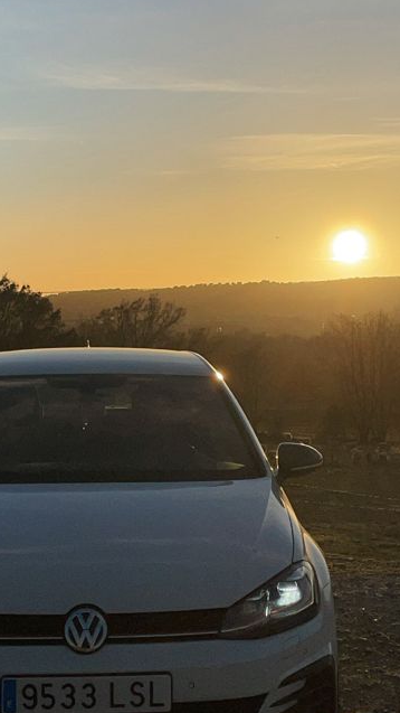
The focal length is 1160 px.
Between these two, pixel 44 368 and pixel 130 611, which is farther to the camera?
pixel 44 368

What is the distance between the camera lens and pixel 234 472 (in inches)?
186

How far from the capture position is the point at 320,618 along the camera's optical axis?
3.82m

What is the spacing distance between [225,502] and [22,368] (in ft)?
5.16

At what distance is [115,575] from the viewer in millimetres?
3658

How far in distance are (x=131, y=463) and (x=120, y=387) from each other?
656 mm

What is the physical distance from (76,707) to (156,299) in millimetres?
43765

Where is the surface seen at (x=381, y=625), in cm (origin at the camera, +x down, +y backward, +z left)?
(141, -628, -95)

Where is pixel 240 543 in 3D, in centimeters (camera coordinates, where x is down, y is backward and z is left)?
(62, -393, -13)

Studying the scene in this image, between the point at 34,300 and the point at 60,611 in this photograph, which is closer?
the point at 60,611

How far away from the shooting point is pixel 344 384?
54.1 metres

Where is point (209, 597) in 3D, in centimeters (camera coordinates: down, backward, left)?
(74, -365, -3)

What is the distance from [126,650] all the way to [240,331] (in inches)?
2991

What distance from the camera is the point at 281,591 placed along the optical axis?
378 centimetres

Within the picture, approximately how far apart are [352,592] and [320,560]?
3.00 metres

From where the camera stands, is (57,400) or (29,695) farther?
(57,400)

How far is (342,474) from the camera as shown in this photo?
35.6 metres

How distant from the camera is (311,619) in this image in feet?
12.4

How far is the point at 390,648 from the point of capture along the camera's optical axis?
231 inches

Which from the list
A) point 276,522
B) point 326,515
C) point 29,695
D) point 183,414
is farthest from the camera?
point 326,515

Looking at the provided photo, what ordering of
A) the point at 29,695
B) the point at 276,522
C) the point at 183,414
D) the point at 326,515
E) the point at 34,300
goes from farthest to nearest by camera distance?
the point at 34,300 > the point at 326,515 > the point at 183,414 > the point at 276,522 > the point at 29,695

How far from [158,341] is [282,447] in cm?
3770

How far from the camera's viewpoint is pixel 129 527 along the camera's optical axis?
13.0 ft
